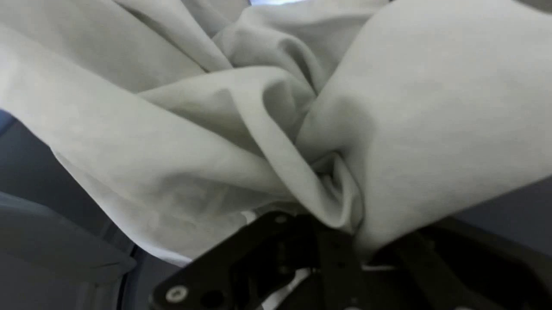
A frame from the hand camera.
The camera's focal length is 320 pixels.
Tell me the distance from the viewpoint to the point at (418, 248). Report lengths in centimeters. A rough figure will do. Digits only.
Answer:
10
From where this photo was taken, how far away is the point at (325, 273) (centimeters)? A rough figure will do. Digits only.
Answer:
8
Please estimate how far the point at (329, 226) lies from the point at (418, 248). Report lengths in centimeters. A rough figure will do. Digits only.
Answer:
3
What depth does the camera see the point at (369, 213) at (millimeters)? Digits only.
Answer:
110
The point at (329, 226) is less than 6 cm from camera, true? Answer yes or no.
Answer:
no
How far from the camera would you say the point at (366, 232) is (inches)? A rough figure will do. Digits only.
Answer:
4
